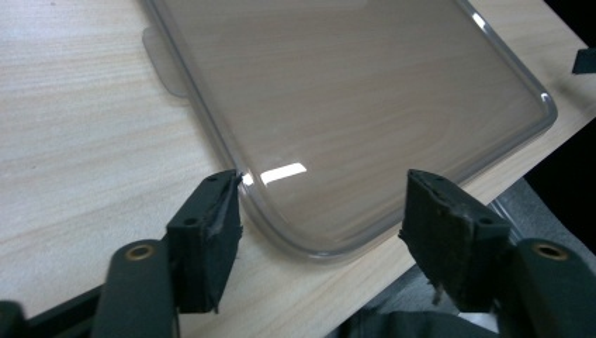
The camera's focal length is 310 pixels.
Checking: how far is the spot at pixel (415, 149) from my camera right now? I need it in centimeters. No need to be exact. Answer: roughly 19 centimeters
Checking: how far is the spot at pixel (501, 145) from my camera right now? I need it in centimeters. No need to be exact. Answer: roughly 23 centimeters
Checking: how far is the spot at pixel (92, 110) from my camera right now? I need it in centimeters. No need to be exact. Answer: roughly 12 centimeters
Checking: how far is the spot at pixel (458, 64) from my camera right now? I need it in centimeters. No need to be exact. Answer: roughly 27 centimeters
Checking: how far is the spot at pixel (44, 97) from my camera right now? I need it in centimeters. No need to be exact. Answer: roughly 12 centimeters
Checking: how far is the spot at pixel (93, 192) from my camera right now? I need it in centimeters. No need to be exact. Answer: roughly 11 centimeters
